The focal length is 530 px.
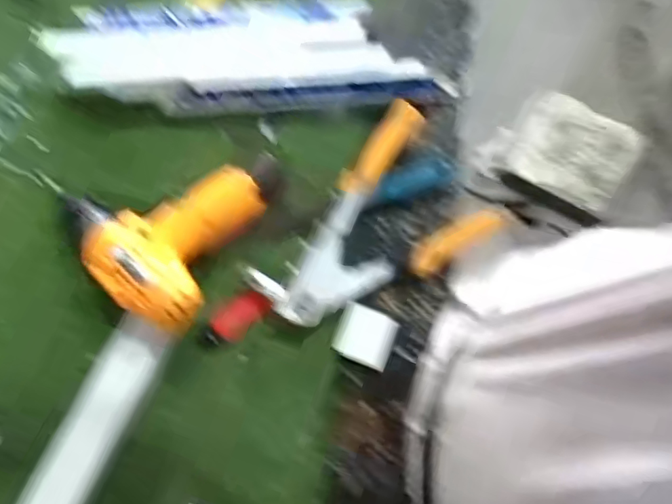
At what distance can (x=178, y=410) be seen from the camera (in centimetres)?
49.3

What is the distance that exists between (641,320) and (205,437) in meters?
0.382

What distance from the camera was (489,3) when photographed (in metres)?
1.281

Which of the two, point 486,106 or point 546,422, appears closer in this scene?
point 546,422

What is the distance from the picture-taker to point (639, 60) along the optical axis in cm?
137.8

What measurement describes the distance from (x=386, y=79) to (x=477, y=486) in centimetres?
40.1

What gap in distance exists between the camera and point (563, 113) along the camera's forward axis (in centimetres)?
151.3

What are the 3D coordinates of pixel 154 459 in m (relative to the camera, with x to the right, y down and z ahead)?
(-0.168, 0.191, 0.480)

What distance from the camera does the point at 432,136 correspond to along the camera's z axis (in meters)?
0.575

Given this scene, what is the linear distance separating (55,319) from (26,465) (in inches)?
5.41

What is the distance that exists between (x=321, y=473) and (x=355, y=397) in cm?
7.6

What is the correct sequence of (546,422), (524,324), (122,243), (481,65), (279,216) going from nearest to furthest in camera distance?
(546,422), (524,324), (122,243), (279,216), (481,65)

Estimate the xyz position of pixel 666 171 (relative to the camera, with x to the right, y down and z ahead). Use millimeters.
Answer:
(851, -209, 1440)

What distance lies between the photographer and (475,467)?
0.328 m

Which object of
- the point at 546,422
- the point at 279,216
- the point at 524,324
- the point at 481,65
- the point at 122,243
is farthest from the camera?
the point at 481,65

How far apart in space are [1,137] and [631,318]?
2.004 ft

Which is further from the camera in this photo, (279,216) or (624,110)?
(624,110)

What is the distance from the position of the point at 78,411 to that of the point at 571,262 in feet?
1.533

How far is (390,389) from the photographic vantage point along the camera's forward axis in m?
0.518

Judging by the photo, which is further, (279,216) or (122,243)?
(279,216)

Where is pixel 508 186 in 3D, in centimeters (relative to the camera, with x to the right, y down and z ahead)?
(47.6, -18.3, 151.6)

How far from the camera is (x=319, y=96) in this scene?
22.08 inches

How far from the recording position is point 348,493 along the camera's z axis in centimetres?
49.3
